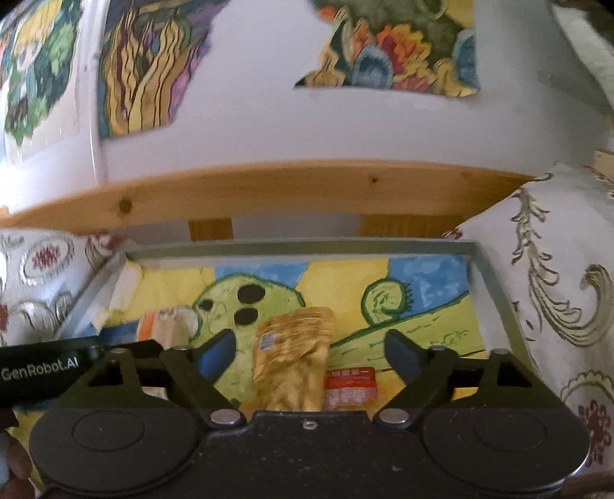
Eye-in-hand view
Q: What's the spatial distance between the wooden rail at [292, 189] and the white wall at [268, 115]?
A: About 0.112 metres apart.
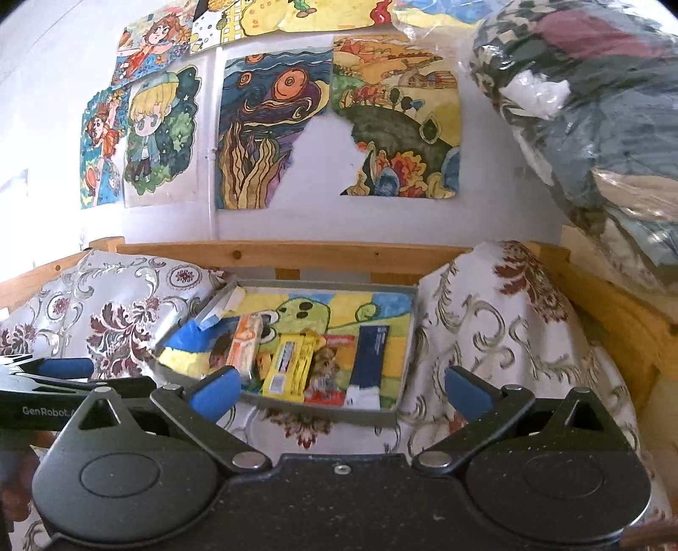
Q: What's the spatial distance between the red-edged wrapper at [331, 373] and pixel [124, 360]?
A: About 0.337 metres apart.
